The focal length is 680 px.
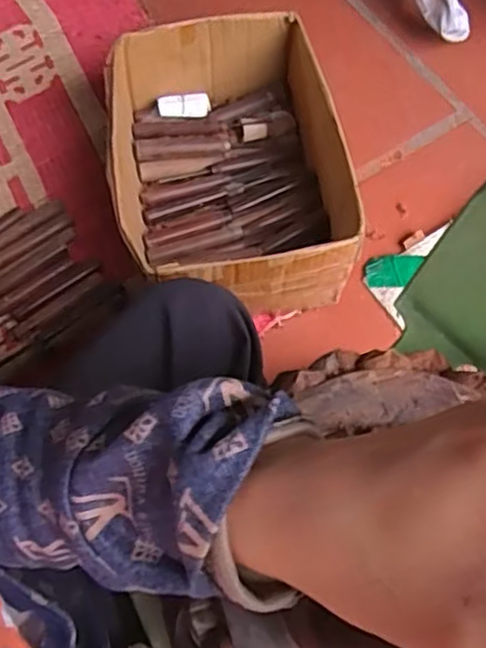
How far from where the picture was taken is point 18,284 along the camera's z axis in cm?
79.2

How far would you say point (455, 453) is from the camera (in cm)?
17.6

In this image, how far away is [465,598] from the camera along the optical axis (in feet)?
0.56

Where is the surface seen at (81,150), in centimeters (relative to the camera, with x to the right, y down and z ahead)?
(-20.9, -22.5, 87.5)

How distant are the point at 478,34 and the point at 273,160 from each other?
1.313ft

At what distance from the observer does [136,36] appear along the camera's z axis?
77.6cm

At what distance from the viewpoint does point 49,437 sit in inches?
10.99

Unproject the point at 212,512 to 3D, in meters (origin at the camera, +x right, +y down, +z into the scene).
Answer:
(-0.009, 0.057, 0.208)

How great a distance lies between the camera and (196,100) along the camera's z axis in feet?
2.88

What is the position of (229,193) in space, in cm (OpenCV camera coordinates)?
(-1.6, -16.3, 84.1)

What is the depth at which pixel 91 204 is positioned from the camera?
2.747 feet

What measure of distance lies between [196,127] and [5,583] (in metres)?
0.65

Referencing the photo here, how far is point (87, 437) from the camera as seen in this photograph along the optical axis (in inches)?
9.99

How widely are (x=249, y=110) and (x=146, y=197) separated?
0.576ft

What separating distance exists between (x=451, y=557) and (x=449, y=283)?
26.3 centimetres

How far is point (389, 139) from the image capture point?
3.019ft
